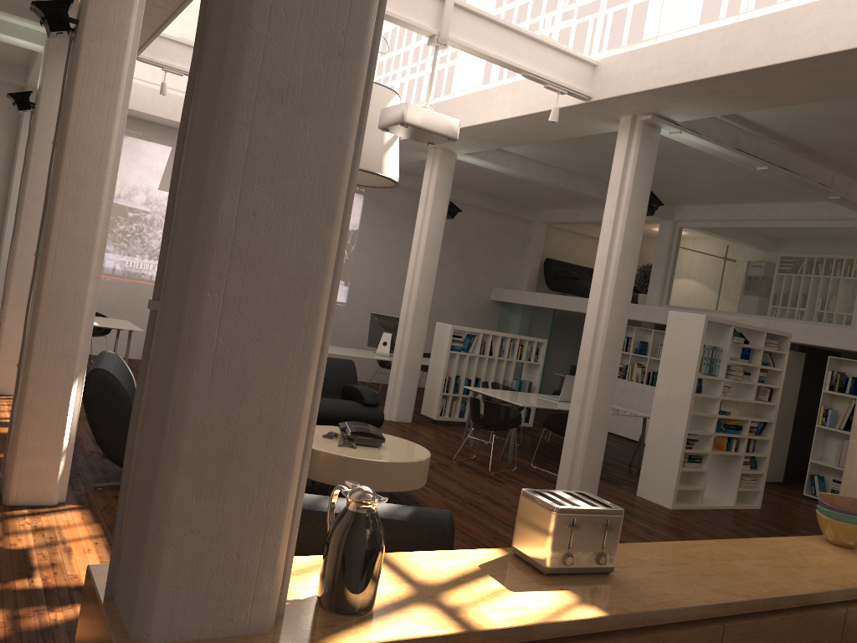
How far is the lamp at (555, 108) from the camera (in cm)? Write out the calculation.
Opposite edges: (560, 94), (551, 122)
Actual size: about 35.6 cm
Size in the image = sqrt((560 - 551)^2 + (122 - 94)^2) = 29 px
Focal length: about 740 px
Distance from the camera = focal length * actual size / size in the image = 740 * 35.6 / 29 = 908.4 cm
